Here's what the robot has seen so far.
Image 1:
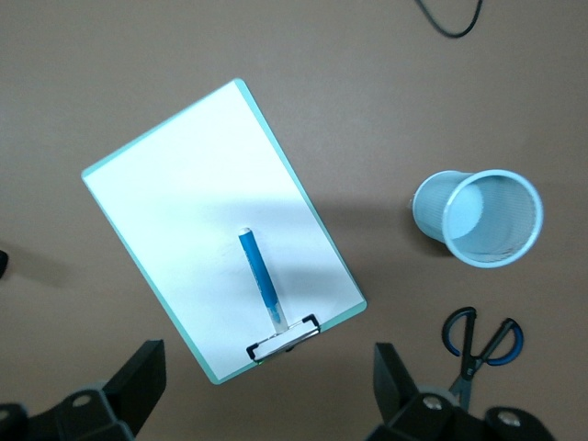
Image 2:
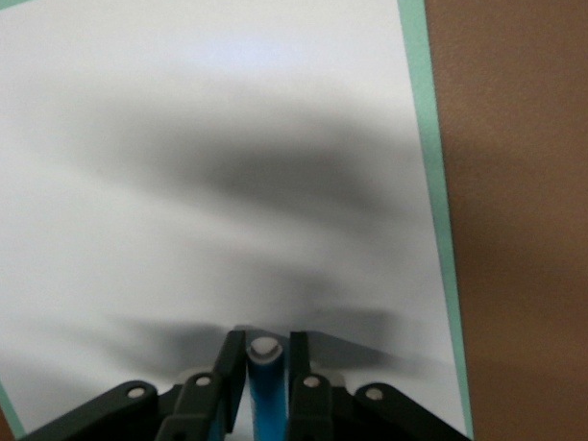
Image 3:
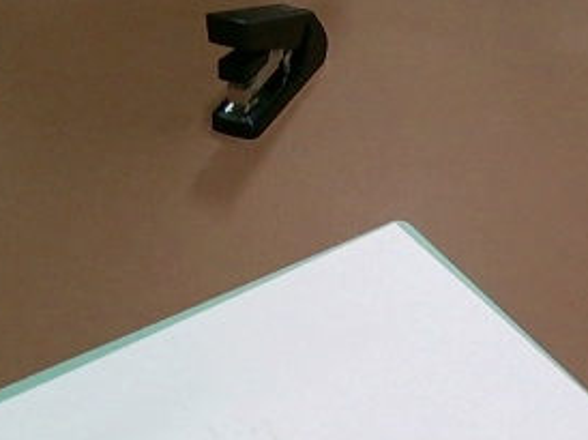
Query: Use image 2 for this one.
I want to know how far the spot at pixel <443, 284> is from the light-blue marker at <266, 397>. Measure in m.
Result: 0.086 metres
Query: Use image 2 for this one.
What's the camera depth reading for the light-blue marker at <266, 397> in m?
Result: 0.151 metres
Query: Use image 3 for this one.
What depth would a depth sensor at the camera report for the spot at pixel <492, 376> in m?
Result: 0.457 metres
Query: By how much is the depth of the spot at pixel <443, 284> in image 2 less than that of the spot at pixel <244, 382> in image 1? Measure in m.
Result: 0.300 metres
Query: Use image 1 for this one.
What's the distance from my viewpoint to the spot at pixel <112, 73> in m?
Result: 0.403 metres
